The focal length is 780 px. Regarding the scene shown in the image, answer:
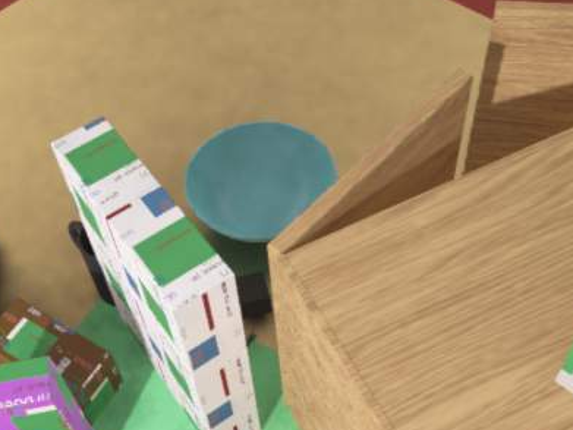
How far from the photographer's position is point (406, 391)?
523mm

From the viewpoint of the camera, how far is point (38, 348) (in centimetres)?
79.8

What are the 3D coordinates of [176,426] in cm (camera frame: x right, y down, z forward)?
(-11.5, 22.0, 81.8)

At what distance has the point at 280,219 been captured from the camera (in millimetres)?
971

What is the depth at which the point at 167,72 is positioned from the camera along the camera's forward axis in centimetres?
114.8

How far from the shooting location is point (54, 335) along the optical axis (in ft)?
2.648

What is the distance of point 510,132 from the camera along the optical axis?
87.1cm

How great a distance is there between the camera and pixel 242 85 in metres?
1.123

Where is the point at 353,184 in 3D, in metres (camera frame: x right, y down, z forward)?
(0.052, -0.025, 0.629)

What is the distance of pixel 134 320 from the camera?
0.801 metres

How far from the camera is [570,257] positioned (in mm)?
581

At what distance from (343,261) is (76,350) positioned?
34.9 centimetres

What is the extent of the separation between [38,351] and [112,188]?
0.263m

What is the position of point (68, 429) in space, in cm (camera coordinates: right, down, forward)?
(-19.6, 19.3, 69.4)
